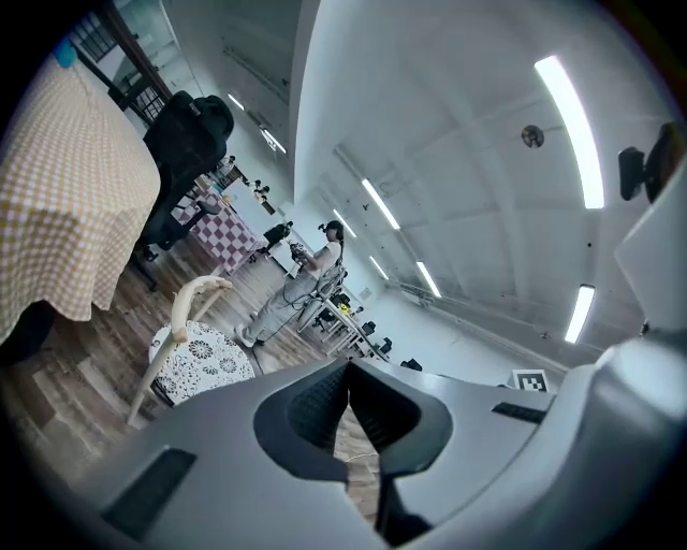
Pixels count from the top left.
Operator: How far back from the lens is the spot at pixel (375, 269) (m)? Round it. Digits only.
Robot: 6.2
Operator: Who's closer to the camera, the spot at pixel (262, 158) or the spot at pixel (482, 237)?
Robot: spot at pixel (482, 237)
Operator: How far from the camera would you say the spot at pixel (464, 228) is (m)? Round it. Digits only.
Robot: 2.9
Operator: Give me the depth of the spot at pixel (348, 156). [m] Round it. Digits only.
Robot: 3.8
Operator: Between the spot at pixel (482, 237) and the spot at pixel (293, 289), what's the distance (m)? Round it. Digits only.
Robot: 3.6
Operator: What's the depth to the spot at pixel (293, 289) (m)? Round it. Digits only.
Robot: 1.5
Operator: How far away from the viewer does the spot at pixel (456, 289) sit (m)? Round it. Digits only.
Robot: 4.3
